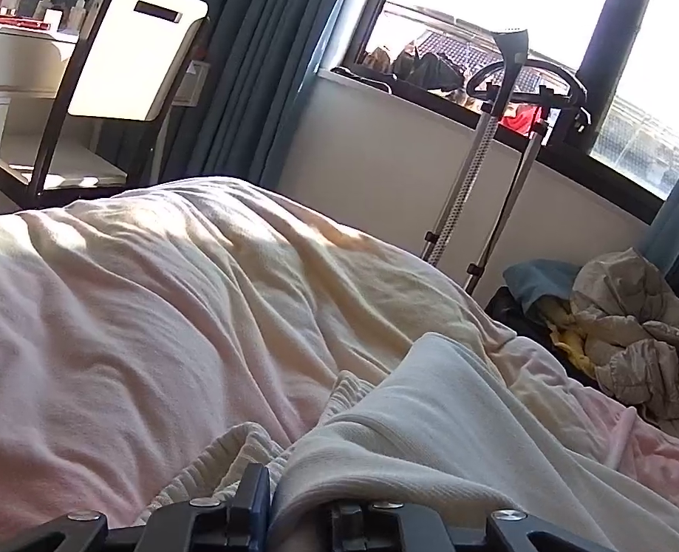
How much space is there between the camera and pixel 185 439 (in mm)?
244

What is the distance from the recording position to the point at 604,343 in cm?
123.3

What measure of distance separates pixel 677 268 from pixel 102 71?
1628mm

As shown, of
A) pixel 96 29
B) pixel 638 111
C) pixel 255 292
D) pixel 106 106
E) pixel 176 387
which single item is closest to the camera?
pixel 176 387

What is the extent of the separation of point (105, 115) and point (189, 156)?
64.3 centimetres

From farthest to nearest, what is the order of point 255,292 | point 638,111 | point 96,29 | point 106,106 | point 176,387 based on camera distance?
point 638,111 → point 106,106 → point 96,29 → point 255,292 → point 176,387

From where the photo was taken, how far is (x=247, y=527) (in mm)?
94

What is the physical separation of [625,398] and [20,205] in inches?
57.94

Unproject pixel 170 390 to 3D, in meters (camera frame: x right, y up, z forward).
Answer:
(-0.083, -0.055, 0.259)

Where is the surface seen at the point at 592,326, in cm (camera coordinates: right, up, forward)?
(62.7, -10.7, 126.5)

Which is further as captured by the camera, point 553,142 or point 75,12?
point 553,142

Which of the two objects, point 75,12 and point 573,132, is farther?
point 573,132

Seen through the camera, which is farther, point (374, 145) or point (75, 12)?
point (374, 145)

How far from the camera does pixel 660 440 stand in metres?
0.546

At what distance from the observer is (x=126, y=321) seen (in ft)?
0.960

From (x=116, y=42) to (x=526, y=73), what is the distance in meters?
0.988

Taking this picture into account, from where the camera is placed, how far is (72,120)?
5.382 feet

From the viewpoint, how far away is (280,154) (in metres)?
1.792

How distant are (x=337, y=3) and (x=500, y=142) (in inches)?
26.55

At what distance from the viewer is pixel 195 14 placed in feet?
4.031

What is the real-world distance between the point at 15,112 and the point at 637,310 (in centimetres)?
162.5

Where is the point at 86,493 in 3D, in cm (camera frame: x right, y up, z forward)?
(-9.5, -8.1, 18.2)

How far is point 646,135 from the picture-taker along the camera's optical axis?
5.436 feet
